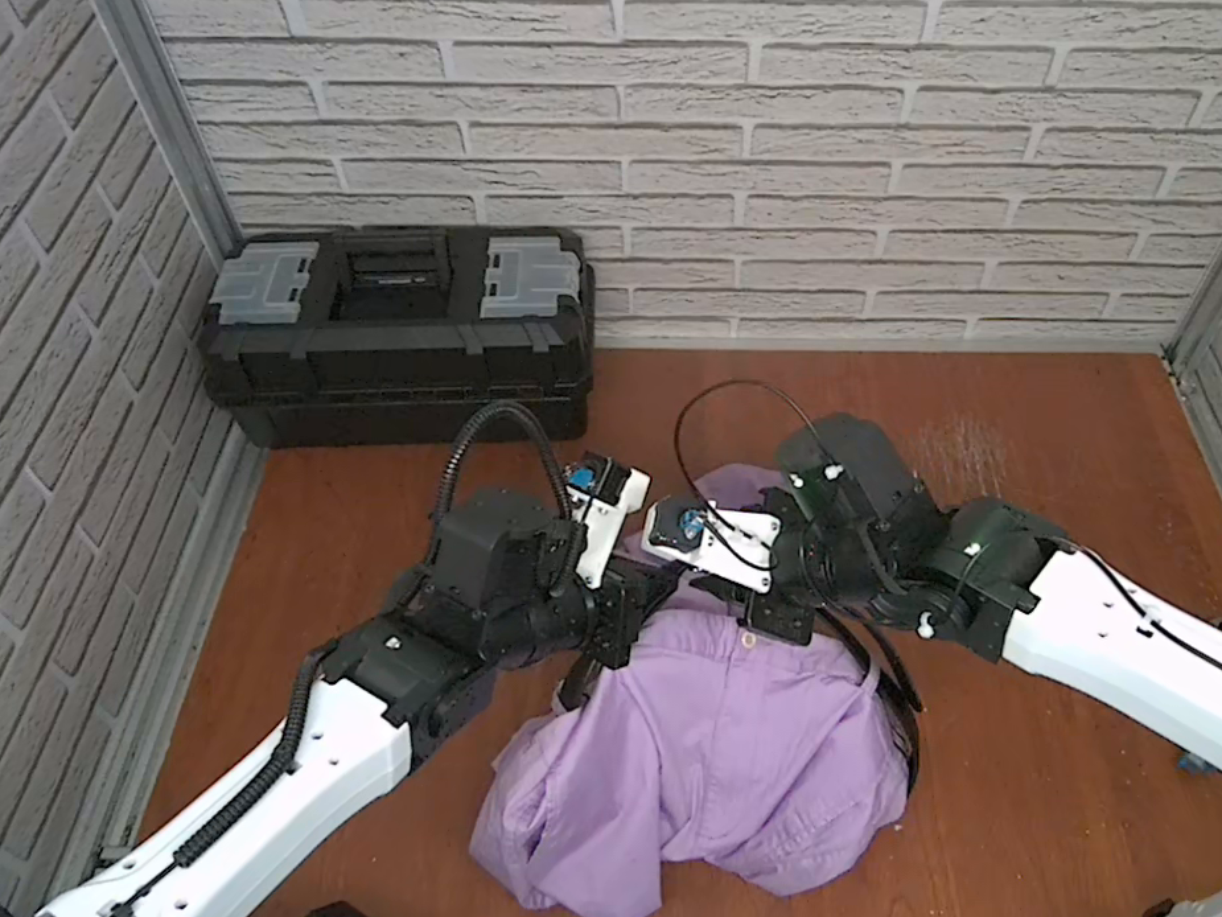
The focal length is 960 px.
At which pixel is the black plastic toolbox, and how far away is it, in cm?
(312, 337), 99.5 cm
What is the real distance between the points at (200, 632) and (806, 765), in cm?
64.0
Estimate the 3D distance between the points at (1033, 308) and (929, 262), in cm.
16.8
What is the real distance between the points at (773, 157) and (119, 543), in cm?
78.9
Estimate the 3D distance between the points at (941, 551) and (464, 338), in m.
0.614
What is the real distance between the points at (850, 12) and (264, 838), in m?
0.858
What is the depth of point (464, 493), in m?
0.592
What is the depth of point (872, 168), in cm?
108.0
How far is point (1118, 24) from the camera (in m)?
0.949
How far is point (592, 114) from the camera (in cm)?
102.7
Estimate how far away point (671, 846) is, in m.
0.768
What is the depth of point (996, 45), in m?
0.964
